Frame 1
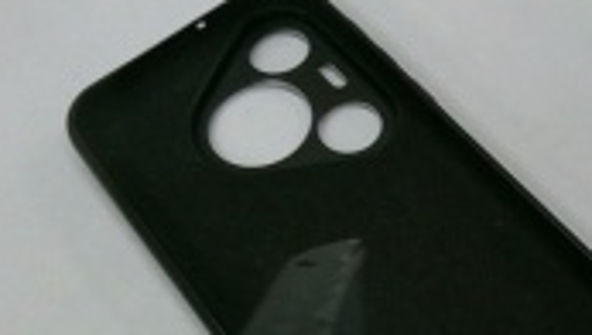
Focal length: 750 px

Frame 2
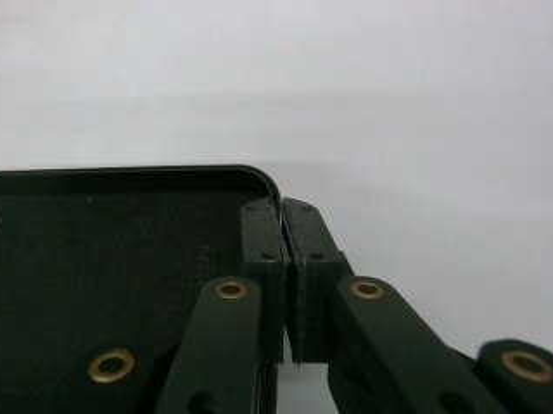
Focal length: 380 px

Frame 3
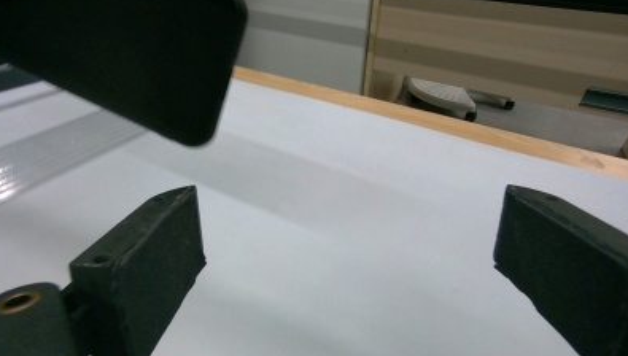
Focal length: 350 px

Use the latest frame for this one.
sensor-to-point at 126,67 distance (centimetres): 17
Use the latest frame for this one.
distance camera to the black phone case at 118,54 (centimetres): 17
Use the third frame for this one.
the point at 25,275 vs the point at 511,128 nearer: point at 25,275
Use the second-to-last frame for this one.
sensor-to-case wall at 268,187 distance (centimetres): 10
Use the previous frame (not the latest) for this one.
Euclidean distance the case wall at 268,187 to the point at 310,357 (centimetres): 4
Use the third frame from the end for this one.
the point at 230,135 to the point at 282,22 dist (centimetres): 4
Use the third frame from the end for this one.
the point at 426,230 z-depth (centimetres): 19
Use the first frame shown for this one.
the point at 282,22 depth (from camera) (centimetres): 24
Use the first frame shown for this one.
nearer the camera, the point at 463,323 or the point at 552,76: point at 463,323
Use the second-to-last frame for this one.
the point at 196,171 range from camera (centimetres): 9
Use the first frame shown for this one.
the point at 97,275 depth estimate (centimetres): 20
